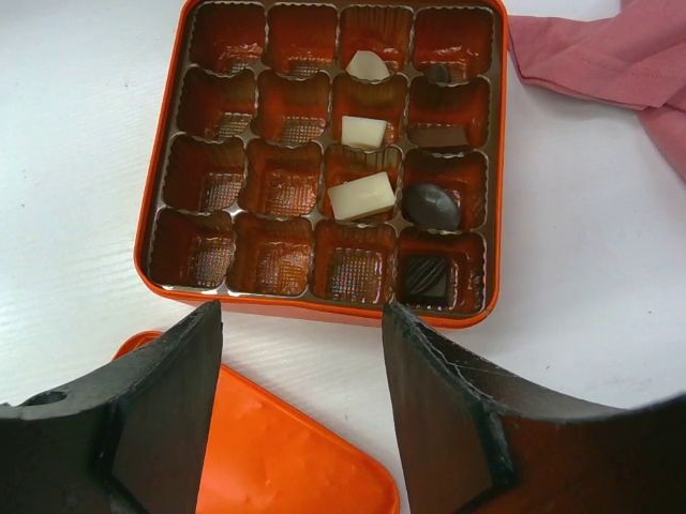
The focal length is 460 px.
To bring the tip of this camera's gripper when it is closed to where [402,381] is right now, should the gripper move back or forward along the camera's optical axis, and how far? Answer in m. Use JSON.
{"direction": "back", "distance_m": 0.030}

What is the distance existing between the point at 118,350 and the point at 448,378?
250mm

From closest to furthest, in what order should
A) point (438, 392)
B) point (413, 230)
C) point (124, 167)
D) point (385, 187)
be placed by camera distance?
point (438, 392)
point (413, 230)
point (385, 187)
point (124, 167)

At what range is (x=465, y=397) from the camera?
2.98 inches

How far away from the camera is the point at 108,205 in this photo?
30.0cm

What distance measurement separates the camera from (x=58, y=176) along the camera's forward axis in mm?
306

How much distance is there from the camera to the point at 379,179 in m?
0.272

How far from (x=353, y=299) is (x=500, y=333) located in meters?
0.086

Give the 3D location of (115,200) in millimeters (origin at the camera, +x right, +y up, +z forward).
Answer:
(-154, 38, 300)

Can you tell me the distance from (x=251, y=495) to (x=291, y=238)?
14.8 cm

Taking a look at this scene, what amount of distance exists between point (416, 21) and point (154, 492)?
269 millimetres

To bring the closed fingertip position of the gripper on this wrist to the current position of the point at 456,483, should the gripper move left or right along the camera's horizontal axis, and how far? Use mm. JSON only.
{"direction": "right", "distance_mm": 33}

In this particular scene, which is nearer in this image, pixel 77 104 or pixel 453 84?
pixel 453 84

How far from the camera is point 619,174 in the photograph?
0.291 m

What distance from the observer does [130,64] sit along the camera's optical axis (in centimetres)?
32.1

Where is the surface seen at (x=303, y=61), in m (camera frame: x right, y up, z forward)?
(-0.026, 0.127, 0.300)

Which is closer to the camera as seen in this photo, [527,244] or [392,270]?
[392,270]

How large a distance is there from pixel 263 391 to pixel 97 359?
0.110m

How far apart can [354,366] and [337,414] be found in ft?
0.095

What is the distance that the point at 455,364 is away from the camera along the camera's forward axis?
0.094 m

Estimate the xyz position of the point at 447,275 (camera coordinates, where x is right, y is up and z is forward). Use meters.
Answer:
(0.057, -0.010, 0.260)

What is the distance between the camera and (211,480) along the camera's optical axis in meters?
0.257

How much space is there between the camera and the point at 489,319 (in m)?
0.275

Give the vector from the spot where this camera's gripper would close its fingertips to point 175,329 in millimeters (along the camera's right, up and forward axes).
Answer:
(-29, -1, -35)

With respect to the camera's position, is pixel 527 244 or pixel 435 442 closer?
pixel 435 442

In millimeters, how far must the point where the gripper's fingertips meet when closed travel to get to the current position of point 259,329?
136

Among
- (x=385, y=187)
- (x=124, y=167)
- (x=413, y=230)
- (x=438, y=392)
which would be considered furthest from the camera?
(x=124, y=167)
